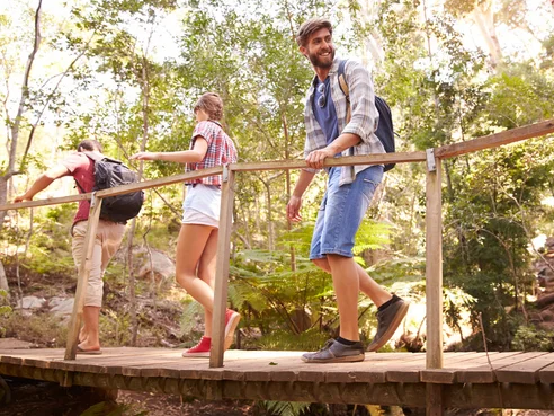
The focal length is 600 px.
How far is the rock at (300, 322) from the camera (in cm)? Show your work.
Endpoints: (296, 308), (305, 330)
True size ≈ 30.6 cm
Size in the image = √((305 - 296)² + (330 - 308)²) = 24 px
Depth = focal length · true size / size in the image = 600 · 30.6 / 24 = 765.0 cm
